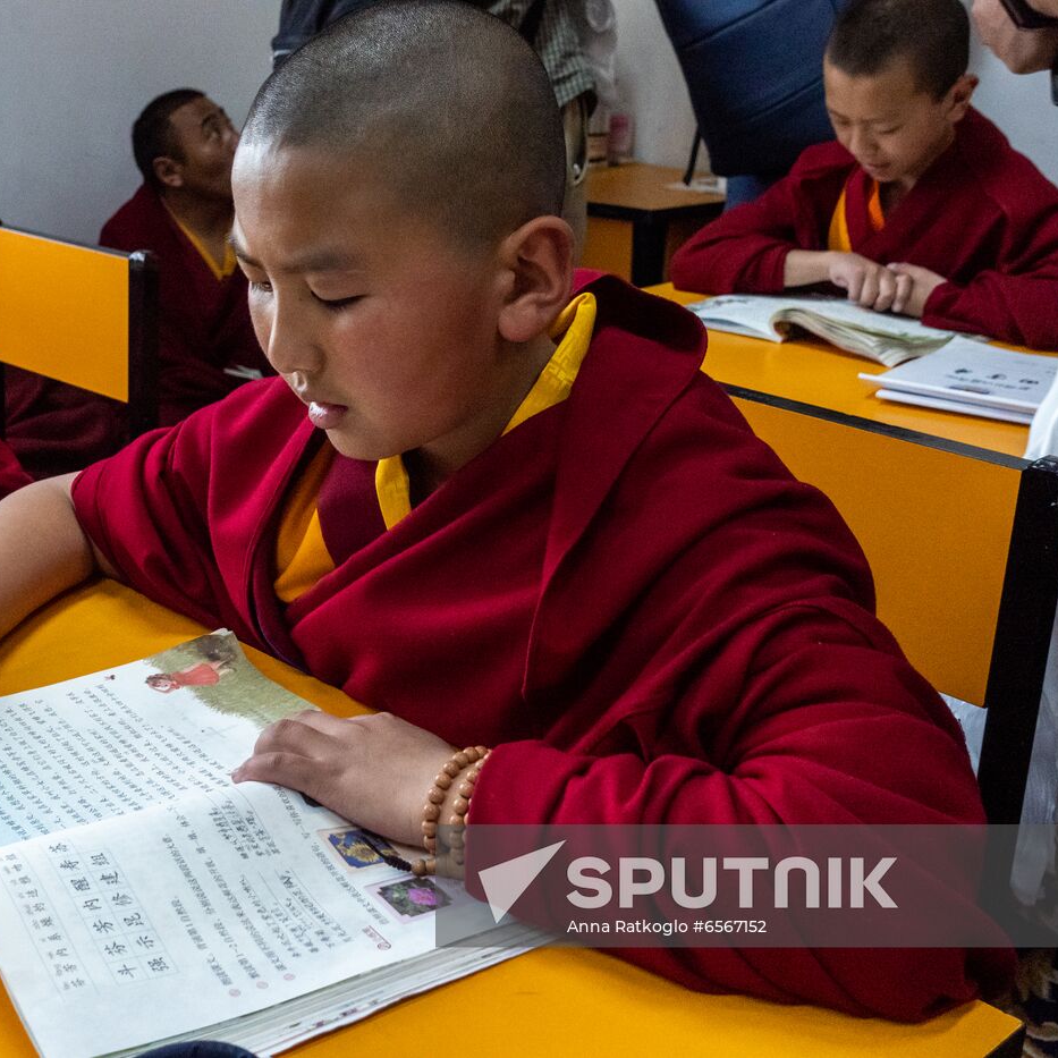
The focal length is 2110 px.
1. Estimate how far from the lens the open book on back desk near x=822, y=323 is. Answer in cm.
200.7 cm
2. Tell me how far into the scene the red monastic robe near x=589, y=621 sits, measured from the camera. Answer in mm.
1026 mm
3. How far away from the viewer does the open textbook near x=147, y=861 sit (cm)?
93.7 cm
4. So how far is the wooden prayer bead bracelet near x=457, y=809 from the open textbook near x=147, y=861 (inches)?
5.5 in
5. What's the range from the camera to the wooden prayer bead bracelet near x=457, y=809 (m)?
0.947 m
